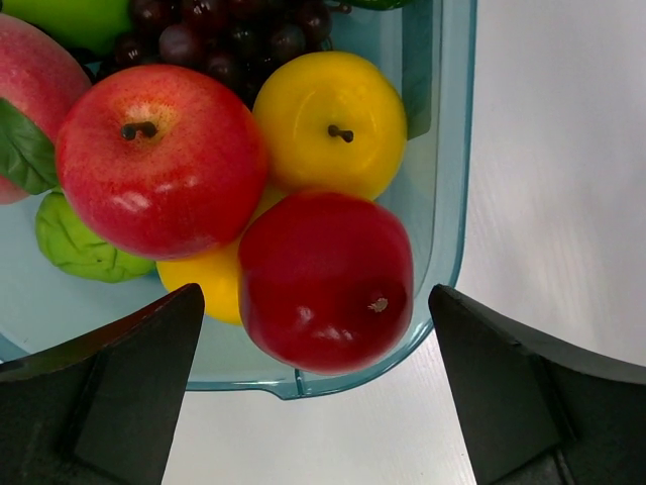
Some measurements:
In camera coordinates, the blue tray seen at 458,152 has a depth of 16.6 centimetres.
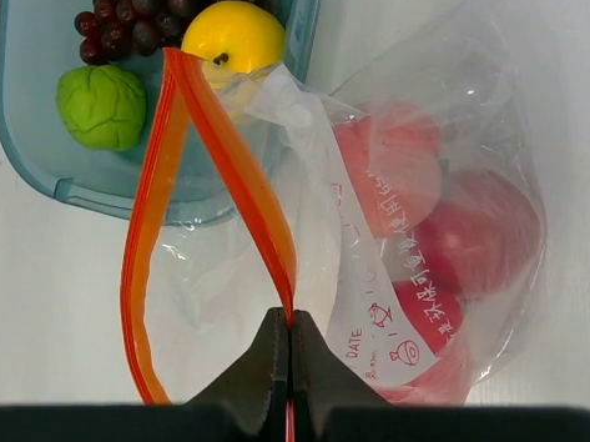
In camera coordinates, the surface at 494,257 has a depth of 27.7 centimetres.
